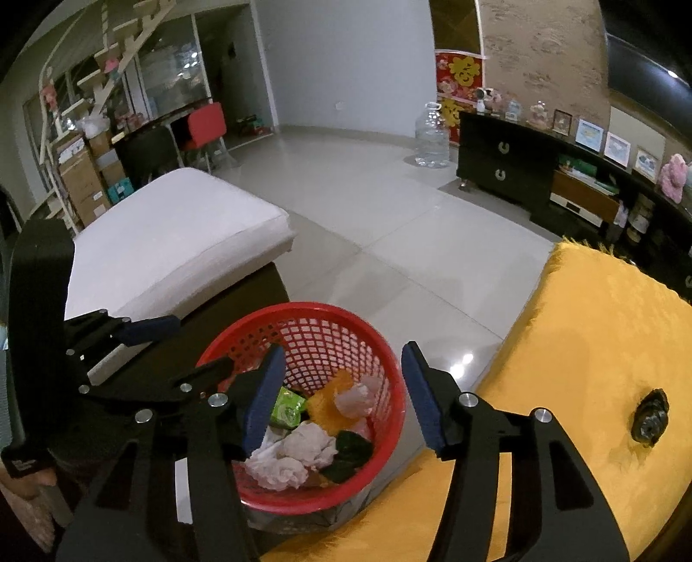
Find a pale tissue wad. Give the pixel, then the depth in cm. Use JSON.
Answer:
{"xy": [356, 398], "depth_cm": 26.0}

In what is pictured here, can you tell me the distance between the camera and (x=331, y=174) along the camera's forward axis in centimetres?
161.8

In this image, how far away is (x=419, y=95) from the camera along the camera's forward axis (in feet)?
4.945

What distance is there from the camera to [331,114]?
90.36 inches

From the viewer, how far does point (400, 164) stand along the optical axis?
159.9 centimetres

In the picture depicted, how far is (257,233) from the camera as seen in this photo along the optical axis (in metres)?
0.410

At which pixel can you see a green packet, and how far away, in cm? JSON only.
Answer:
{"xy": [288, 407], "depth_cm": 26.8}

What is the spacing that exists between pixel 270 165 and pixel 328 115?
95.3cm

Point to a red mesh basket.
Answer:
[303, 309]

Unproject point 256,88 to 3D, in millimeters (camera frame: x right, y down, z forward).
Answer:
(-1240, -2774, 2884)

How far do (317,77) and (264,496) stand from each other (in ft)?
9.760

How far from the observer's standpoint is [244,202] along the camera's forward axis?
1.499ft

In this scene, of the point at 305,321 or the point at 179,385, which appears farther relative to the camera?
the point at 305,321

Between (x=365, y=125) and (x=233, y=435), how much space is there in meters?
2.514

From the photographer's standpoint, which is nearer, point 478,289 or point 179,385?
point 179,385

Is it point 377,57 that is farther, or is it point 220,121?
point 220,121

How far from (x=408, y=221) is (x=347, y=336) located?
0.935 metres

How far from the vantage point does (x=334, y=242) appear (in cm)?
105.8

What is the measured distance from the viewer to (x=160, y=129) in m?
1.440

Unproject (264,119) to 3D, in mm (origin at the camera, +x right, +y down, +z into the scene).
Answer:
(-1159, -2380, 3208)
